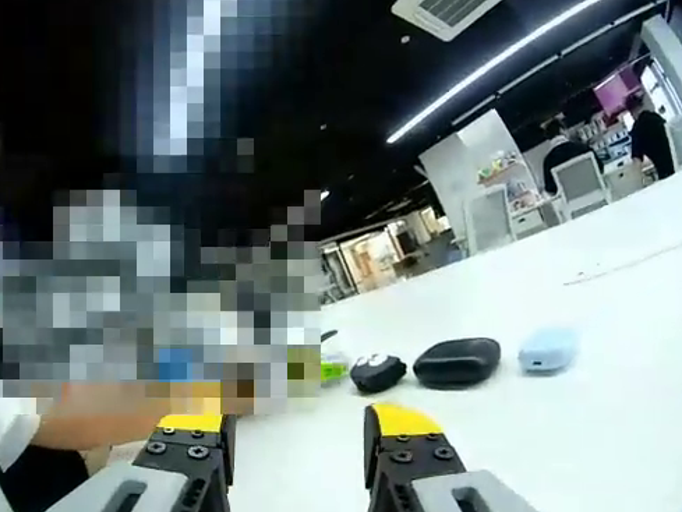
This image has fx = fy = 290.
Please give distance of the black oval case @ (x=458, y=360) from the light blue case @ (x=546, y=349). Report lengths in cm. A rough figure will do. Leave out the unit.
8
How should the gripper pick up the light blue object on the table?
Align the open fingers on either side of it and close them gently, avoiding contact with the neighbouring black object.
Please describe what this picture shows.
A gripper with two fingers faces a white table holding several small objects, in an office-like room with people seated in the background and a pixelated area on the left.
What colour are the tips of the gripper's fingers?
Yellow and black
